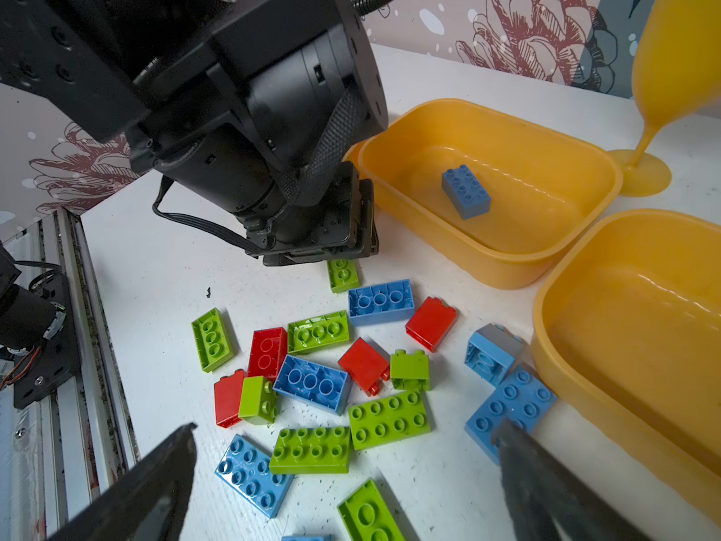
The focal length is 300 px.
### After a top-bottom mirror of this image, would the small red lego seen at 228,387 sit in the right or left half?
left

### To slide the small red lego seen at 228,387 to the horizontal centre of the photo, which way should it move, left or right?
right

